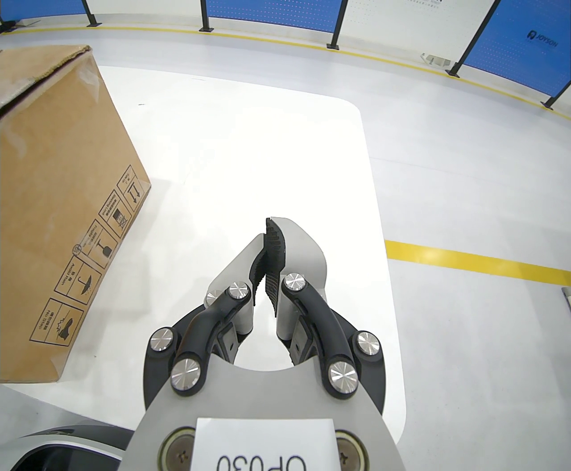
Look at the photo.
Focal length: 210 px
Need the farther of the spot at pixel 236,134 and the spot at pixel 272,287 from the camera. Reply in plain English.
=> That would be the spot at pixel 236,134.
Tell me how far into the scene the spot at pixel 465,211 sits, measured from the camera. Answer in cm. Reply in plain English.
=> It's about 116.5 centimeters away.
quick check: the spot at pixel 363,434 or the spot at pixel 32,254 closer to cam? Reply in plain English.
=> The spot at pixel 363,434 is nearer the lens.
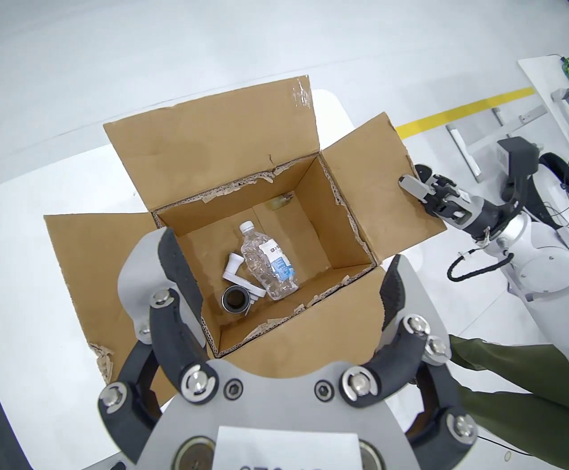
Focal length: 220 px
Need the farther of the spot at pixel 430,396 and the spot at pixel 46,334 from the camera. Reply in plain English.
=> That would be the spot at pixel 46,334.
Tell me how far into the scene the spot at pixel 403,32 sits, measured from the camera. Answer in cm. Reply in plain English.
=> It's about 178.5 centimeters away.
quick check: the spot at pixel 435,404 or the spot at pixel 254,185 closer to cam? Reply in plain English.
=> The spot at pixel 435,404 is nearer the lens.
